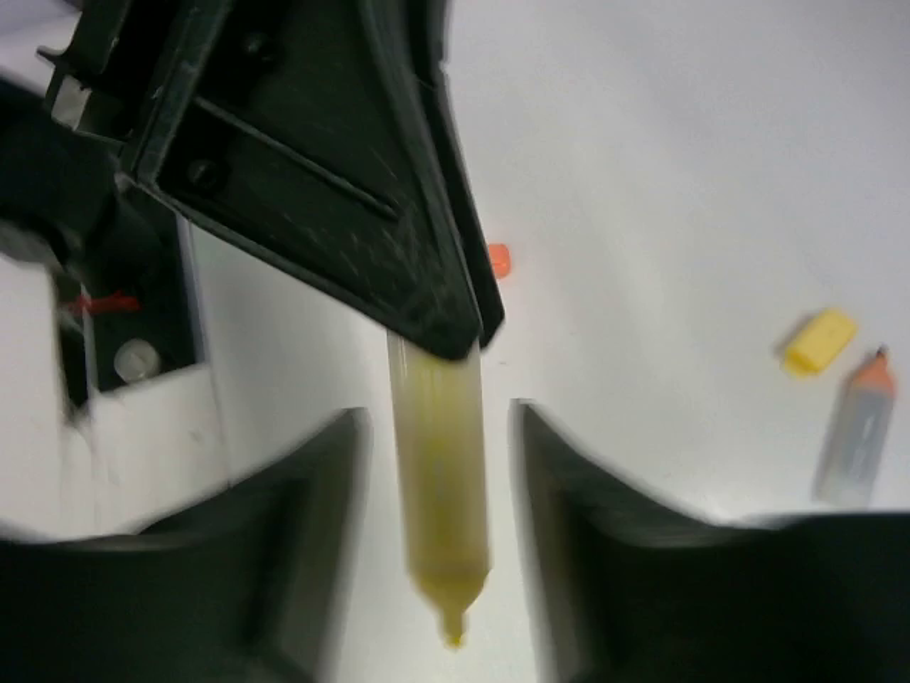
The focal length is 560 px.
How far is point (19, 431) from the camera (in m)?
0.384
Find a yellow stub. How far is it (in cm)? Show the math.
Location: (829, 330)
Opposite edges: (789, 373), (845, 316)
Span in the image = √((845 - 789)² + (373 - 316)²) = 80 px
True span ≈ 4.7 cm
Distance from the camera = focal length · true span / span in the image = 560 · 4.7 / 80 = 32.9 cm
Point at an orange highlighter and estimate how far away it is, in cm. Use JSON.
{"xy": [863, 416], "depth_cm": 32.6}
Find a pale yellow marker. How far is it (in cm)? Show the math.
Location: (437, 404)
Opposite edges: (401, 492), (484, 486)
Span in the image = √((484 - 401)² + (492 - 486)²) = 83 px
True span ≈ 2.1 cm
Distance from the camera = focal length · true span / span in the image = 560 · 2.1 / 83 = 14.2 cm
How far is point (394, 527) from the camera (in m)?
0.336
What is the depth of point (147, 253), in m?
0.391
